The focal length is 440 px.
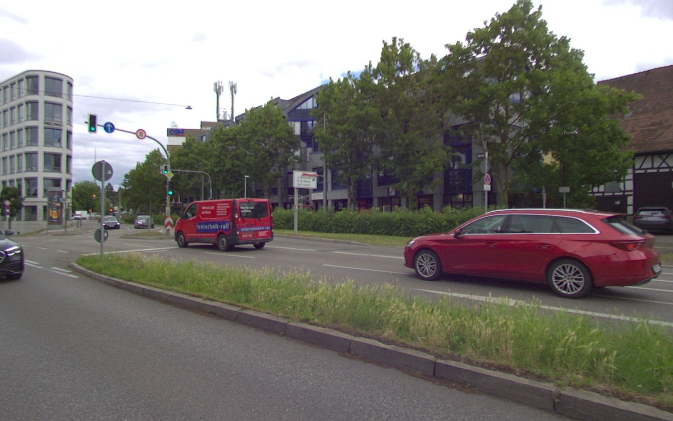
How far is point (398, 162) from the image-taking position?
33.1 meters

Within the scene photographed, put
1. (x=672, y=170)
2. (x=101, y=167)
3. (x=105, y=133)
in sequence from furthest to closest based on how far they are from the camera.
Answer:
(x=672, y=170), (x=105, y=133), (x=101, y=167)

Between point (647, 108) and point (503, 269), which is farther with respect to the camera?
point (647, 108)

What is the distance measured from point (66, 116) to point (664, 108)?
230 feet

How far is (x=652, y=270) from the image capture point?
647 cm

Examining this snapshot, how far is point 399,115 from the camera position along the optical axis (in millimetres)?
31180

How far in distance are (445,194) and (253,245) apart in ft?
77.9

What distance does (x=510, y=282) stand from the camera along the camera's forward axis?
797 cm

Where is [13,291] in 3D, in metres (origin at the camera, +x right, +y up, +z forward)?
(-7.09, -1.73, 9.47)

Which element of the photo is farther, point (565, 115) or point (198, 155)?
point (198, 155)

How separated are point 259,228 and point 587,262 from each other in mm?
10667

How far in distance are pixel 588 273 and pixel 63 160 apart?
68.6m

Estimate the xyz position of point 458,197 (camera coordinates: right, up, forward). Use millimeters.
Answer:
(10282, 1096, 37346)

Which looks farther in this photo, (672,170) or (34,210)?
(34,210)

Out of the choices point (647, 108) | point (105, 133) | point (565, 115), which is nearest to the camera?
point (105, 133)

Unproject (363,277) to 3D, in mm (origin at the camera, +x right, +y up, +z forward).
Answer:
(639, -1527, 10378)

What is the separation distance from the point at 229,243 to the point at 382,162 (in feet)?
64.6

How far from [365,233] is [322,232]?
440cm

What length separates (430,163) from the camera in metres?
31.0

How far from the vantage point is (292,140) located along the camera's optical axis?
50074 mm

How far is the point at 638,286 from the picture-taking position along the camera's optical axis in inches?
260

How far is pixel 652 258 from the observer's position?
650 centimetres

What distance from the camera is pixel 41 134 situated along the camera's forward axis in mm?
58631
